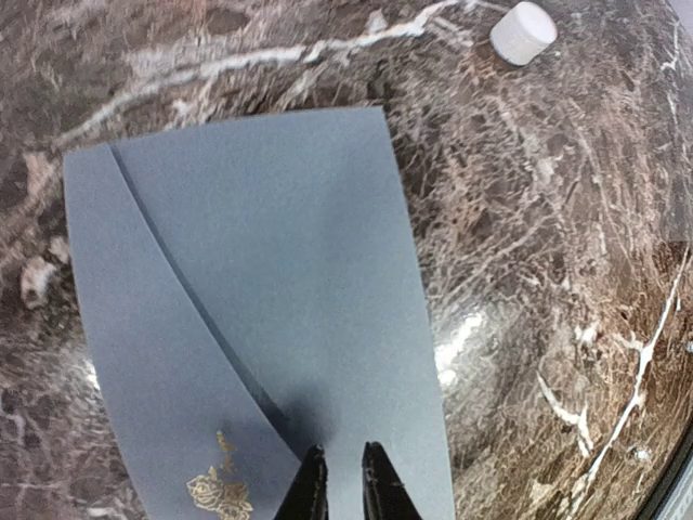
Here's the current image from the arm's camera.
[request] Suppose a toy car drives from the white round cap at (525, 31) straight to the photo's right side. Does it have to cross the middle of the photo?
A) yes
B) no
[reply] B
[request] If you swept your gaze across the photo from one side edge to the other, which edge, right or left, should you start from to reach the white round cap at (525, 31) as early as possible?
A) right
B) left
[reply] A
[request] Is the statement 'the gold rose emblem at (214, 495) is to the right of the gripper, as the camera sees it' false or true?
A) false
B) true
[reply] A
